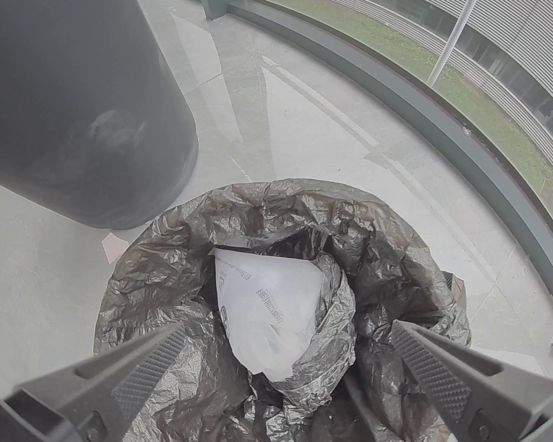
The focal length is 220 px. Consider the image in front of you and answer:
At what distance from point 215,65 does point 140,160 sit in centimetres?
43.0

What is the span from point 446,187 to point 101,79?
1.860 ft

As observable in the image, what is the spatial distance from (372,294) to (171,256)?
14.5cm

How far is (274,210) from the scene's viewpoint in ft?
0.444

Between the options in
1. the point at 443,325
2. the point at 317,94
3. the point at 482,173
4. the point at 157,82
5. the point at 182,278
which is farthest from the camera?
the point at 317,94

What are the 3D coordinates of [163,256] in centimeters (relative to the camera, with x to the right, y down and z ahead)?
(-7.5, 2.4, 13.8)

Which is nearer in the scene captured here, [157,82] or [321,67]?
[157,82]

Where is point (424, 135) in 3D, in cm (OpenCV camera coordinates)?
(32.0, -18.4, 40.4)

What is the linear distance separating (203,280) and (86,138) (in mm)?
206

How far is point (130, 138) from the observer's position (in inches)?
9.45

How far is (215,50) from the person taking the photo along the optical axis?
553 mm

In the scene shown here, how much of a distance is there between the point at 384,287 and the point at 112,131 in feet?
1.026

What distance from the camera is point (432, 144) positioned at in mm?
397

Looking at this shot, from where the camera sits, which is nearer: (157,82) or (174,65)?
(157,82)

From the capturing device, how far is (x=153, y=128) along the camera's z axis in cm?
27.1

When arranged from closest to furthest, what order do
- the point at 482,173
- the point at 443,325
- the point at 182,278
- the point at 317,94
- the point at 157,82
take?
the point at 443,325 → the point at 182,278 → the point at 157,82 → the point at 482,173 → the point at 317,94

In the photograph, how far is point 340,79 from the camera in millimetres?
471

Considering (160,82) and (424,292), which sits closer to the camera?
(424,292)

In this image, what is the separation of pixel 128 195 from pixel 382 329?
0.360 metres

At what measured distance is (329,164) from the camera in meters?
0.403

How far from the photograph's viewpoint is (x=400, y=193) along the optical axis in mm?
375

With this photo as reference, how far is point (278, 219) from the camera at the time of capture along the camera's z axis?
138mm

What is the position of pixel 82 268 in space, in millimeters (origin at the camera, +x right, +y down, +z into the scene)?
(-417, 105, 381)
